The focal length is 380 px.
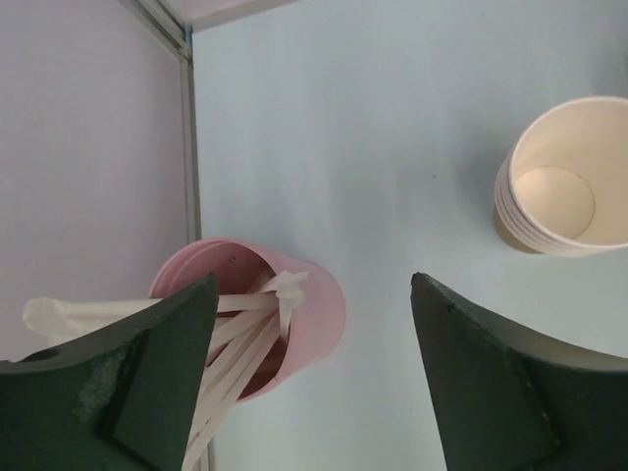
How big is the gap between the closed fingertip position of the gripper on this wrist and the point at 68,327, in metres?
0.154

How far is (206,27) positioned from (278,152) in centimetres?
20.3

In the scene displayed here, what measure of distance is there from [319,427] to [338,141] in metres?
0.285

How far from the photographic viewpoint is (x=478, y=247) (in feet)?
1.148

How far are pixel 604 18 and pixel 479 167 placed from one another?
17.8cm

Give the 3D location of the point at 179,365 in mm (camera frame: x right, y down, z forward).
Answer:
(-39, 36, 107)

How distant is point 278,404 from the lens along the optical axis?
0.376 metres

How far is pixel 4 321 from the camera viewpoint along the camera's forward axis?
0.838 feet

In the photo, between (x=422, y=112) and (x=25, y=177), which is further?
(x=422, y=112)

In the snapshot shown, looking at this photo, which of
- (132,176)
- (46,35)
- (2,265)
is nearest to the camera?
(2,265)

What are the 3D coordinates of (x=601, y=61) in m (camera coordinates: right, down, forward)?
(0.259, -0.162, 0.347)

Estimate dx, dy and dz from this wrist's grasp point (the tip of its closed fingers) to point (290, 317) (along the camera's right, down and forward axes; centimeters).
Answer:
(-1.3, 2.7, 6.6)

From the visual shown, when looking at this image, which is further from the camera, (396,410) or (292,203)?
(292,203)

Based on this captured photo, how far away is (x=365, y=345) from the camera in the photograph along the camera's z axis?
1.192 ft

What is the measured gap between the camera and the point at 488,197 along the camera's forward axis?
35.5 cm

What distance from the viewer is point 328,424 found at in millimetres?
361

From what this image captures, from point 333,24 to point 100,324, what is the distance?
38.4 cm

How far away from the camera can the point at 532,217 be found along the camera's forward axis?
219mm

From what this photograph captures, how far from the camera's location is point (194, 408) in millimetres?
121

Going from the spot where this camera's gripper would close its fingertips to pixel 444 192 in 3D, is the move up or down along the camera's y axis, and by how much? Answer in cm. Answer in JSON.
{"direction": "up", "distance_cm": 6.1}

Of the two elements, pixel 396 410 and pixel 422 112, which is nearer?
pixel 396 410

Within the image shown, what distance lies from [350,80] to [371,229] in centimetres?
16.4

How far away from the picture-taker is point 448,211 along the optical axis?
1.188 feet

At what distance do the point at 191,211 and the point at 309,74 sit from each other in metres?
0.214

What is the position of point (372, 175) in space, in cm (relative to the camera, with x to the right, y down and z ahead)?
(5.5, -6.4, 38.8)

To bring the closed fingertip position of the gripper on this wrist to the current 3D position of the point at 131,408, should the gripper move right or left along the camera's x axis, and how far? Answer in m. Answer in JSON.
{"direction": "left", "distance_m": 0.037}

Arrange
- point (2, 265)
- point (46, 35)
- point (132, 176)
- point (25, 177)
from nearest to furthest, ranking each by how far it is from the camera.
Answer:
point (2, 265) → point (25, 177) → point (46, 35) → point (132, 176)
